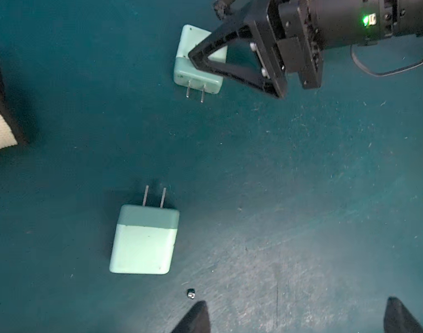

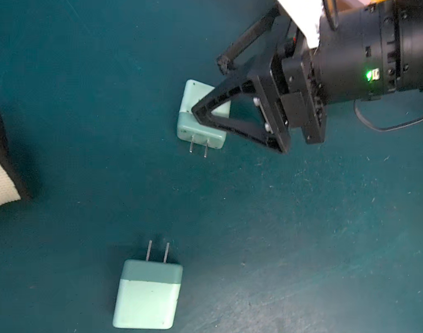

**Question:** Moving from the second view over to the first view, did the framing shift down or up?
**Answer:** down

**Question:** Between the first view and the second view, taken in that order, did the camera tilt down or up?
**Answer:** up

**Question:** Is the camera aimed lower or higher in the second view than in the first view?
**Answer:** higher

